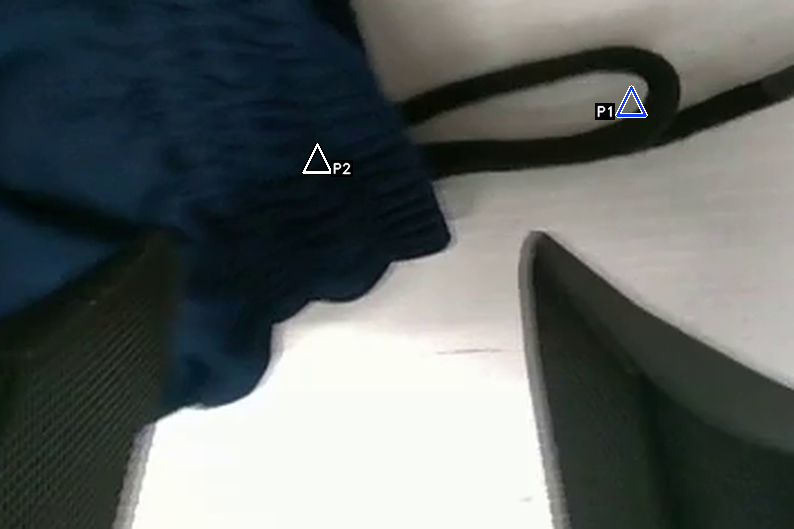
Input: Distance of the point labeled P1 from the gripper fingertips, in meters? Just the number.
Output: 0.074
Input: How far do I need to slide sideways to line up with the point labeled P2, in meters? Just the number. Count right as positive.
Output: -0.009
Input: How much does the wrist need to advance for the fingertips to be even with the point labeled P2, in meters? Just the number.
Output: 0.038
